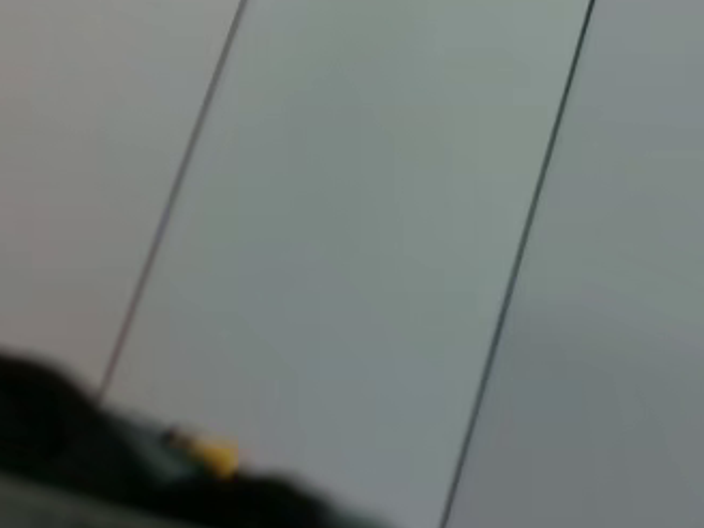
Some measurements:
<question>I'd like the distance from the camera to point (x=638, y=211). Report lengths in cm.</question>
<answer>103.1 centimeters.</answer>
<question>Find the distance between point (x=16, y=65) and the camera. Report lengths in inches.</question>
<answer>23.9 inches.</answer>
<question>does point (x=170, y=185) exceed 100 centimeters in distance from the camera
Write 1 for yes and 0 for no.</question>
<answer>0</answer>
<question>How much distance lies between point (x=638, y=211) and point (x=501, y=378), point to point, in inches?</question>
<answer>6.8 inches.</answer>
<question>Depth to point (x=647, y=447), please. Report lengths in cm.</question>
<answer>98.6 centimeters.</answer>
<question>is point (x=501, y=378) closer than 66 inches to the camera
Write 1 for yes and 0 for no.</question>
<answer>1</answer>
